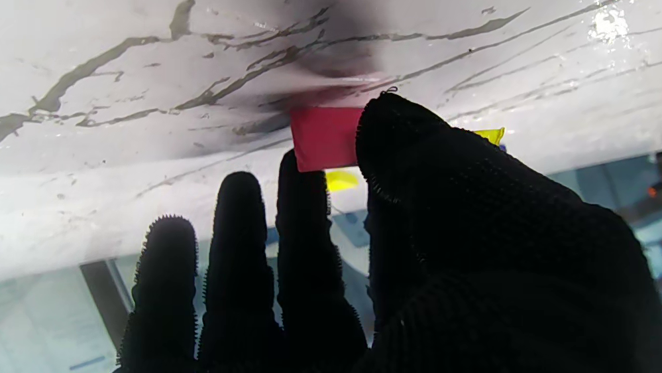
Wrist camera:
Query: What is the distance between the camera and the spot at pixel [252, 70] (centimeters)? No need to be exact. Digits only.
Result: 9
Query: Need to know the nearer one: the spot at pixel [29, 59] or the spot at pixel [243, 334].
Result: spot at pixel [29, 59]
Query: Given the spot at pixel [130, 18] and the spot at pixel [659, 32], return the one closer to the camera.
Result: spot at pixel [130, 18]
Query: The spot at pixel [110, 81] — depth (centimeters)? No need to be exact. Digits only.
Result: 8
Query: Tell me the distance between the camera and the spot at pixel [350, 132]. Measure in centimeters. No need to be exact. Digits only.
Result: 10
